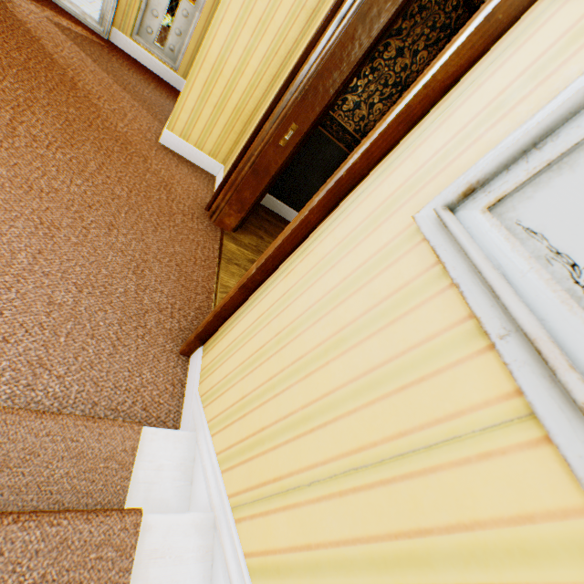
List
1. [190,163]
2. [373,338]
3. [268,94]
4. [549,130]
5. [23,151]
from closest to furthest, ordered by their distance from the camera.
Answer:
[549,130] → [373,338] → [23,151] → [268,94] → [190,163]

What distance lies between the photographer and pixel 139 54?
383cm

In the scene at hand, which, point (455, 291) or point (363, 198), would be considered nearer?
point (455, 291)

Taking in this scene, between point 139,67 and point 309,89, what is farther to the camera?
point 139,67

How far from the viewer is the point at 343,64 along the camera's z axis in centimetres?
199

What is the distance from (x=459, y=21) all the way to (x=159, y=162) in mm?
3018

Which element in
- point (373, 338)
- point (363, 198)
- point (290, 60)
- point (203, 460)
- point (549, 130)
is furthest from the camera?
point (290, 60)

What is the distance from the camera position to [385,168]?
99 centimetres

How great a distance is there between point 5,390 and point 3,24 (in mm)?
3380

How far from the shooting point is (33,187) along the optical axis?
1861 millimetres

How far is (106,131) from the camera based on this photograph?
8.63 feet

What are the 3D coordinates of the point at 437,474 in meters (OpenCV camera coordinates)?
(0.27, 0.34, 0.55)

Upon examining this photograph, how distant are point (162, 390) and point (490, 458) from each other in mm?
1591

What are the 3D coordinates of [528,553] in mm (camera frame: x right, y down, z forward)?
(340, 376, 420)

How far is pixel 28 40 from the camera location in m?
2.68

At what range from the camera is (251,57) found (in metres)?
2.63

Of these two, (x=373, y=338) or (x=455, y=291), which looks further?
(x=373, y=338)

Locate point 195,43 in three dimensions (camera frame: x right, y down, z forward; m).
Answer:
(-1.26, -3.24, 3.81)

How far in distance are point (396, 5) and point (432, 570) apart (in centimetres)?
262

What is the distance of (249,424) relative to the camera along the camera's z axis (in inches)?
43.0

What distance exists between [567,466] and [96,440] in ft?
4.59

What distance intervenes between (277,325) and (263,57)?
269cm

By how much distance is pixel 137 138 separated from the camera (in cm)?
287
